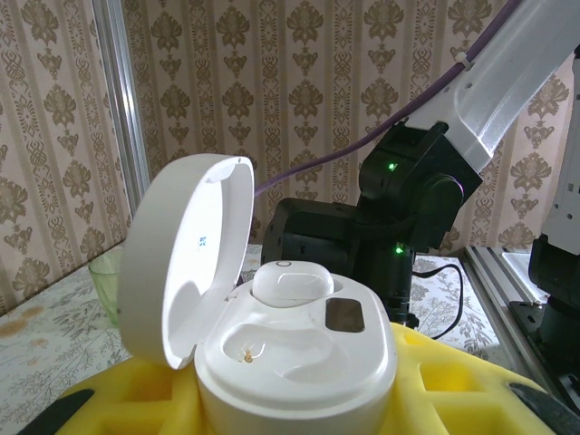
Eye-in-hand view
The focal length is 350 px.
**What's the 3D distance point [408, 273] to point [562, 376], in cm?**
25.2 centimeters or so.

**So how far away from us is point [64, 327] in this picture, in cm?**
About 49.7 centimeters from the camera.

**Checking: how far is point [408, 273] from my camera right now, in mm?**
The depth is 286 millimeters.

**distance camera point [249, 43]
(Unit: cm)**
68.0 centimeters from the camera.

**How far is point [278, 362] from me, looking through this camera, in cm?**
The camera is 6.5 centimeters from point [278, 362].

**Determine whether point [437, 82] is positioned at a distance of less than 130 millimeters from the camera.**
no

